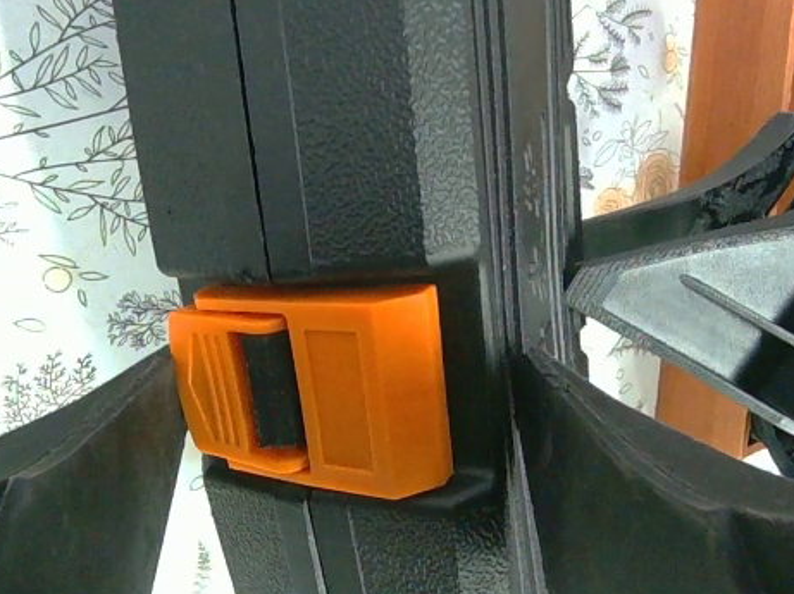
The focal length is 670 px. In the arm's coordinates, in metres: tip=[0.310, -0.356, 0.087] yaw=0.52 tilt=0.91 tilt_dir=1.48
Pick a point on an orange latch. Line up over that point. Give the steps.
Orange latch: pixel (314, 393)
Where the gripper would land: (351, 363)
Gap right in the picture: about -0.024 m
Gap up in the picture: about 0.004 m
Picture right, in the arm's axes = (cos(yaw), sin(yaw)) = (cos(0.52), sin(0.52)) = (0.868, 0.497)
Picture up, in the arm's axes = (-sin(yaw), cos(yaw)) = (-0.497, 0.868)
Move = gap right * picture right + gap up * picture up = -0.024 * (0.868, 0.497) + 0.004 * (-0.497, 0.868) = (-0.023, -0.008) m
Target = tip + move = (0.310, -0.356) + (-0.023, -0.008) = (0.287, -0.364) m
Length of the move = sqrt((-0.023)^2 + (-0.008)^2) = 0.024 m
Lined up already (within 0.02 m)? 0.024 >= 0.02, so no
